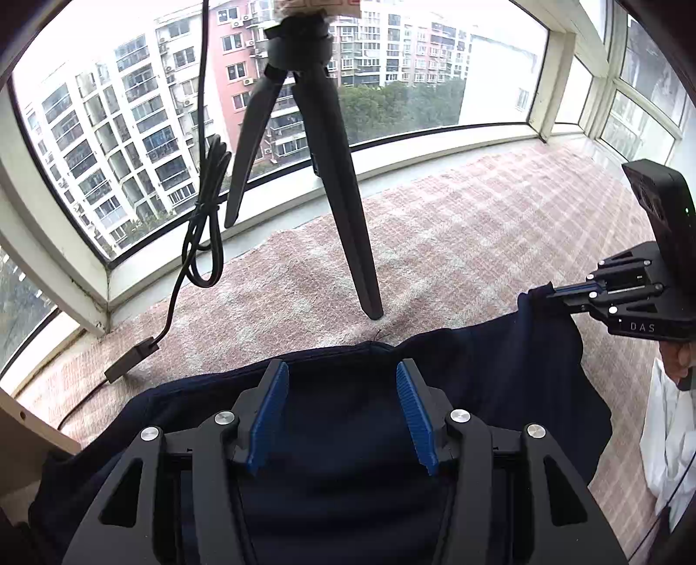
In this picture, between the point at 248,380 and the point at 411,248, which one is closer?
the point at 248,380

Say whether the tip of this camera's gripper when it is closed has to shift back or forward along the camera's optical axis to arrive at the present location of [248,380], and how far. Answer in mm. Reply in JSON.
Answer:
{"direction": "forward", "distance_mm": 34}

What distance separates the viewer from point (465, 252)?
0.815ft

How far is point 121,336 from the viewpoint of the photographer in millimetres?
204

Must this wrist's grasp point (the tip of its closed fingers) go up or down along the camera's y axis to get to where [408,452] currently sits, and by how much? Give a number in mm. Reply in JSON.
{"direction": "down", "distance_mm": 71}

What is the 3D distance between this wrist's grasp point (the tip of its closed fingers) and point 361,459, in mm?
77

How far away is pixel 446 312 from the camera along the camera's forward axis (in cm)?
21.3

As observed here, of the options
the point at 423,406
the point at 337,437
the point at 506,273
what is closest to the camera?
the point at 423,406

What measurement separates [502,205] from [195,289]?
1.226 ft

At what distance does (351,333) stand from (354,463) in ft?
0.322

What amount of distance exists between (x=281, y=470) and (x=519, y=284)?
26.4cm

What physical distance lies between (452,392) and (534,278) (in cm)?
16.0

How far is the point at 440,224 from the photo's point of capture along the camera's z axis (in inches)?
10.61

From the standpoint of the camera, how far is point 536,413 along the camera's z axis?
159 millimetres

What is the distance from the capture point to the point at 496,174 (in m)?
0.332

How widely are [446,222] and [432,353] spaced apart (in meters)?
0.154

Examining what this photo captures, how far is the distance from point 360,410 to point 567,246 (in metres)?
0.328

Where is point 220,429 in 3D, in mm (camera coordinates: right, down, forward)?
(-35, 38, 63)

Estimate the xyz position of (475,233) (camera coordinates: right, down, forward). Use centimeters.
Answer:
(14.3, -6.6, 26.3)

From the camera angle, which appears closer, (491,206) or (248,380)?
(248,380)

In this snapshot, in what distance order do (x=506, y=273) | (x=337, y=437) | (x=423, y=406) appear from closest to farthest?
(x=423, y=406), (x=337, y=437), (x=506, y=273)

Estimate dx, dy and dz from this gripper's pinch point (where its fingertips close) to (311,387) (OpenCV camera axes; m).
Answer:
(-0.023, 0.031, 0.050)

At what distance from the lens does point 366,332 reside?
20.7 centimetres

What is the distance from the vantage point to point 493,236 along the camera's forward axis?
0.860ft

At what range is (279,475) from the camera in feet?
0.482

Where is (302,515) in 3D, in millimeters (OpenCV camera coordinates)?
(-28, 146, 130)
